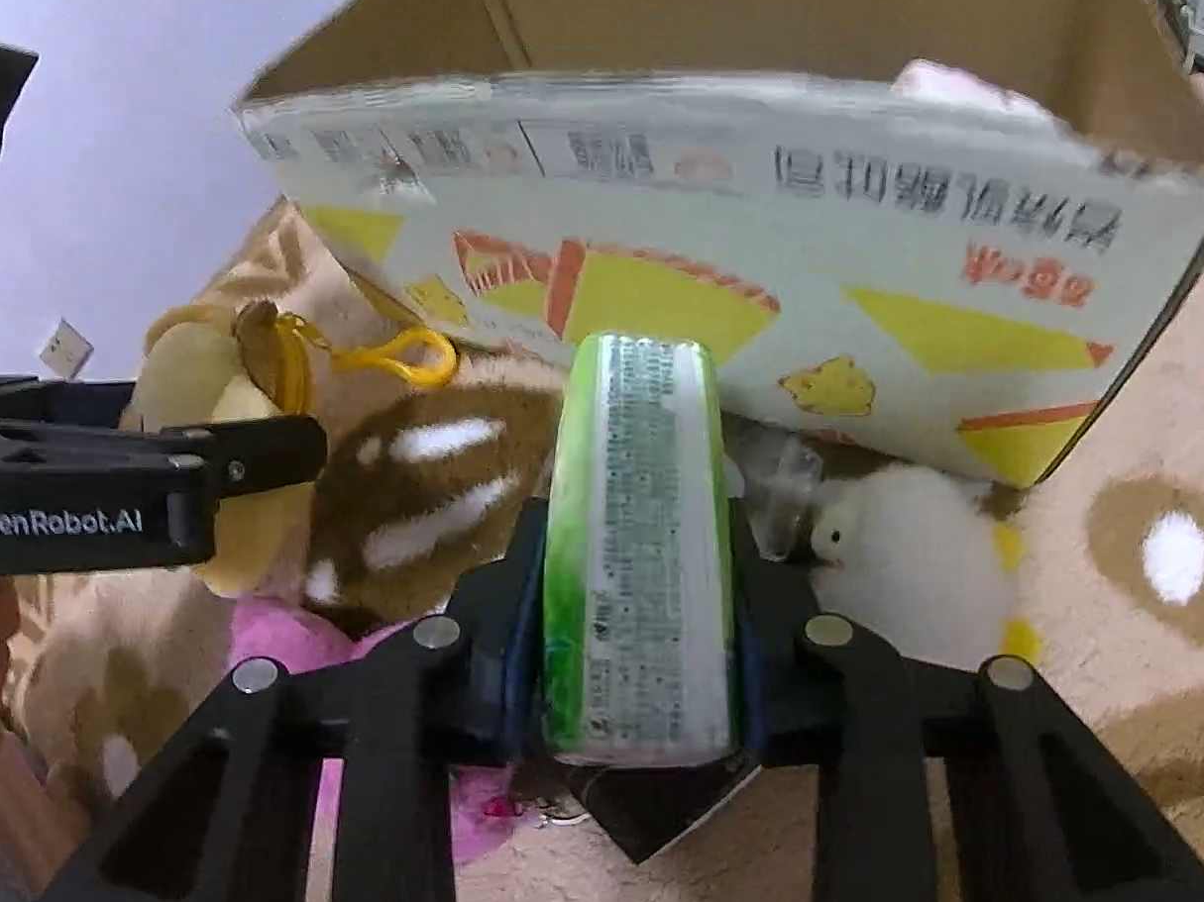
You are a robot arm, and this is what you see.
Reading the image line by line, starting at the top like a page of text, which of the pale pink plush or the black packet near 654,811 comes earlier? The pale pink plush
Seen by the camera, which item is not farther right, the green tissue pack or the pale pink plush? The green tissue pack
If x increases rightward in the image, is the image x of the pale pink plush minus the image x of the green tissue pack negative or positive? Positive
Treating the picture as a map oriented with north at the top, which is further south: the black packet near 654,811 or the green tissue pack? The black packet
Would `dist(the green tissue pack) > dist(the pale pink plush)` evaluate to true, with dist measured from the camera? No
If objects in the photo were listed from top to bottom, which of the pale pink plush or the green tissue pack would come later? The green tissue pack
